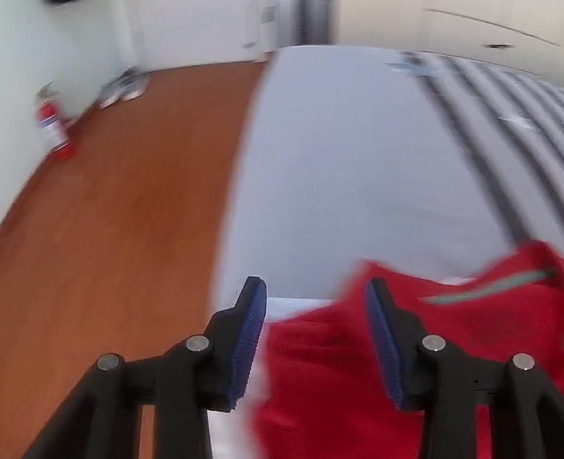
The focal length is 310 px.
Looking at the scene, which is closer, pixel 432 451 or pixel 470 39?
pixel 432 451

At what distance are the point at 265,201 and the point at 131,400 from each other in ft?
0.735

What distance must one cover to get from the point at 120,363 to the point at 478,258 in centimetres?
26.5

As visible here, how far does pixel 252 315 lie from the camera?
0.328ft

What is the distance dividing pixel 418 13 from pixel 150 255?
1.356 m

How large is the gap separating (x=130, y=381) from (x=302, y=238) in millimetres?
195

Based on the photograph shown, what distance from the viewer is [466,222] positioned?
25.1 cm

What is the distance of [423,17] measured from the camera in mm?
922

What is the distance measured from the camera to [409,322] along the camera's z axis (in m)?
0.086

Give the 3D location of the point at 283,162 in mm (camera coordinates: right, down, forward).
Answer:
(1, -67, 306)

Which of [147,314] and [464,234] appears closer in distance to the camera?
[464,234]

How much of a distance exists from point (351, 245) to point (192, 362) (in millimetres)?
192

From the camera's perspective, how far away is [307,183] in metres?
0.288

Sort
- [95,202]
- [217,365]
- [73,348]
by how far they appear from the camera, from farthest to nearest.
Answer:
1. [95,202]
2. [73,348]
3. [217,365]

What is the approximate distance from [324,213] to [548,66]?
1.435 metres

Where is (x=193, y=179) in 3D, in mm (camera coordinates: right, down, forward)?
(-355, -195, 1190)

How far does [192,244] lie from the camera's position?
1.006 metres

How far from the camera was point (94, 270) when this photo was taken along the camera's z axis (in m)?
0.948

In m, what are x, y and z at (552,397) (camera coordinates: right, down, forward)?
(0.063, 0.044, 0.044)

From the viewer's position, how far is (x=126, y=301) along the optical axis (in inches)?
34.78

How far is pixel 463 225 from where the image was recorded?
249mm

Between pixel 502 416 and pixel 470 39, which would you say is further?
pixel 470 39

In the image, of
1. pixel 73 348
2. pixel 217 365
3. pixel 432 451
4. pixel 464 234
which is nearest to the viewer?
pixel 432 451
